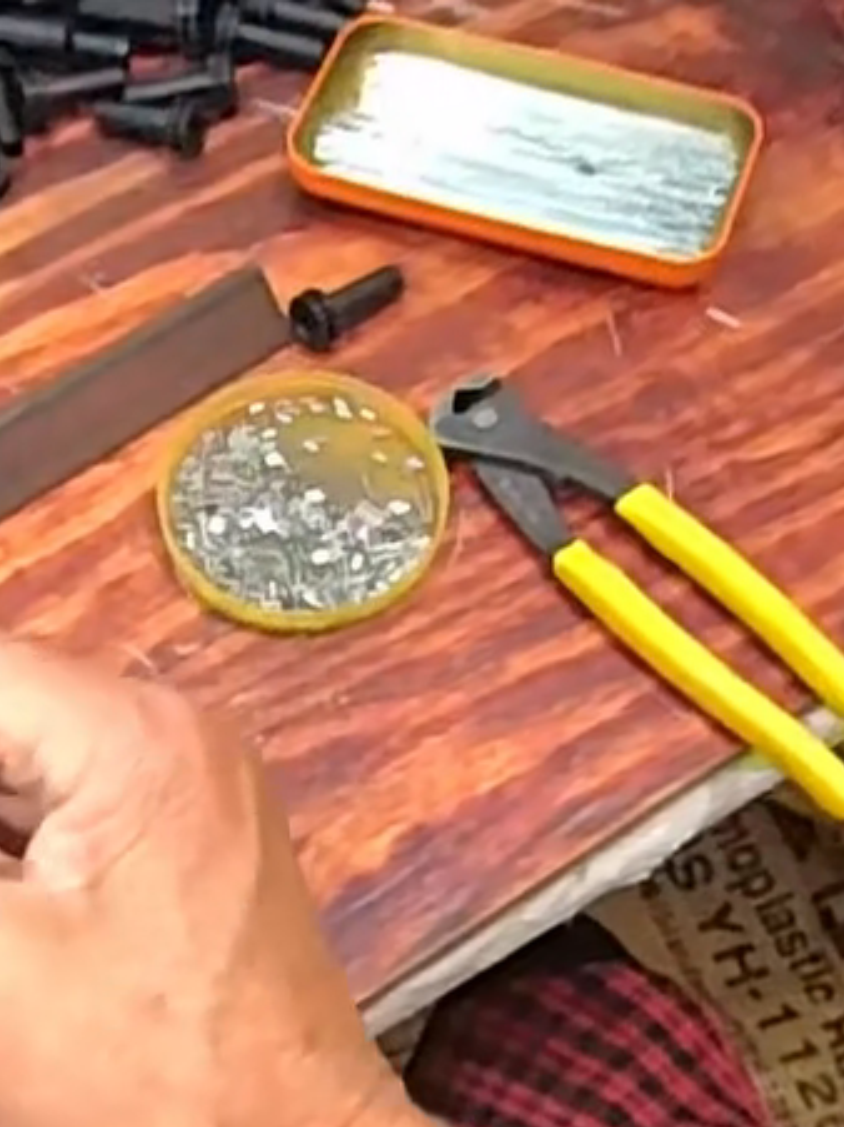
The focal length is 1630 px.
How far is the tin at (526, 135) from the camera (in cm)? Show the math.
Opposite edges: (306, 90), (742, 204)
Real size: about 14.9 cm
Apparent size = sqrt((742 - 306)^2 + (204 - 90)^2) = 451 px
Depth = focal length * real size / apparent size = 1630 * 14.9 / 451 = 53.9 cm
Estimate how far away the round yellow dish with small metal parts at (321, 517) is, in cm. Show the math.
Opposite edges: (154, 497), (450, 497)
Real size: about 8.8 cm
Apparent size = 450 - 154 = 296 px
Depth = focal length * real size / apparent size = 1630 * 8.8 / 296 = 48.5 cm
